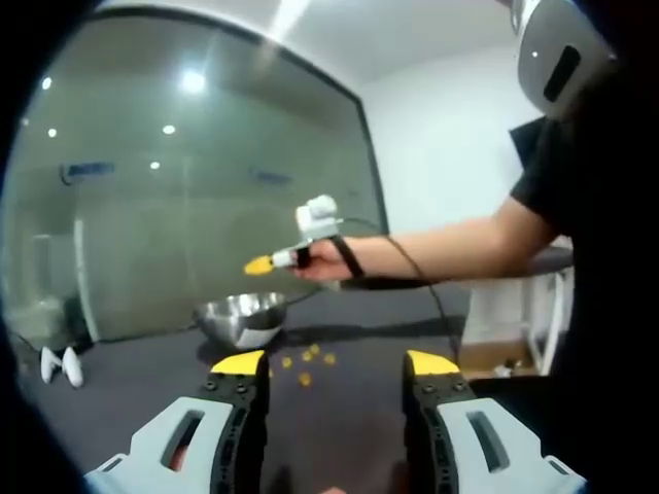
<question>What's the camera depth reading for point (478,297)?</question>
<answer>1.30 m</answer>
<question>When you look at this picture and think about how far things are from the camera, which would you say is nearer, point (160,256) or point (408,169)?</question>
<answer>Point (160,256)</answer>
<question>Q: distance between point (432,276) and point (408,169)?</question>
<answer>1.48 m</answer>
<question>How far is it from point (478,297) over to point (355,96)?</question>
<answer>1.99 m</answer>
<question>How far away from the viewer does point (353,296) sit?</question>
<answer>0.74 m</answer>
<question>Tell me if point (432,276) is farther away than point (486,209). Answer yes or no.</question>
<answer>No</answer>
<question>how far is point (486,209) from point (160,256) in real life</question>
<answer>1.79 m</answer>
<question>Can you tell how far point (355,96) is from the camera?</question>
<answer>1.65 m</answer>
